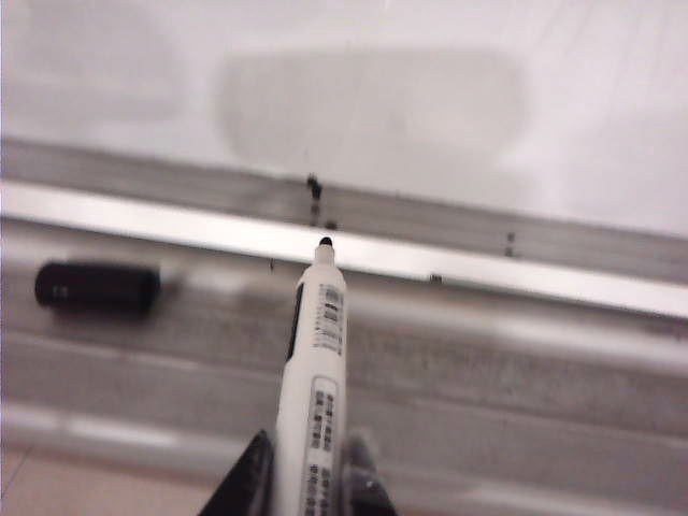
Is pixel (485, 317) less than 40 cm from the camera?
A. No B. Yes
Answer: B.
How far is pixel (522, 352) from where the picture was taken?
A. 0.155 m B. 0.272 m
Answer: A.
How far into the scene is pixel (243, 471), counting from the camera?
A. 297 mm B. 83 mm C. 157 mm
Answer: B.
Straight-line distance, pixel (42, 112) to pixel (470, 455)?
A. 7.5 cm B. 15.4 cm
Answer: B.
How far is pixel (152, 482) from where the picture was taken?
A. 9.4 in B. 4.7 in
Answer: B.
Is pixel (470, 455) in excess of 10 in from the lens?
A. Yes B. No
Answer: B.
